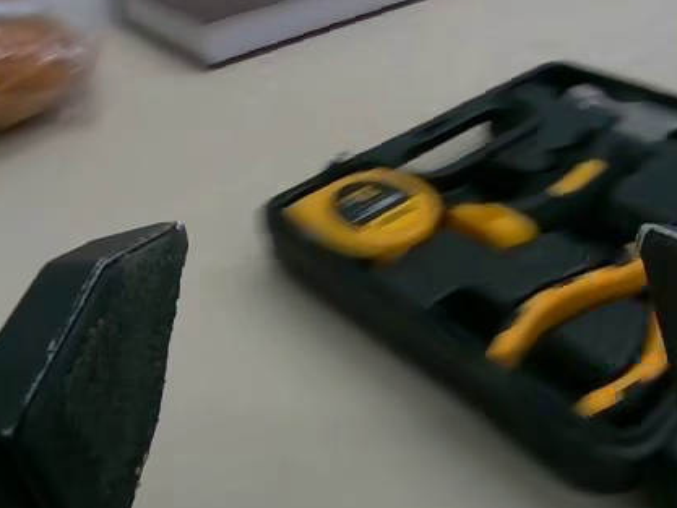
The z-distance from the camera to the spot at pixel (x=354, y=254) is 24.3 centimetres.
Comparing the spot at pixel (x=247, y=12) and the spot at pixel (x=513, y=417), the more distant object is the spot at pixel (x=247, y=12).
The estimated depth of the spot at pixel (x=547, y=336) from the camera is 20.3 centimetres.
From the camera's viewpoint, the closer of the spot at pixel (x=518, y=237) and the spot at pixel (x=57, y=328) is the spot at pixel (x=57, y=328).
As the crow flies, the spot at pixel (x=513, y=417) to the spot at pixel (x=518, y=237) is 7.4 centimetres.
In the real scene, the spot at pixel (x=247, y=12) and the spot at pixel (x=354, y=254) are separated by 31.0 centimetres, point to point.
The spot at pixel (x=377, y=210) appears at a camera distance of 25.8 centimetres.
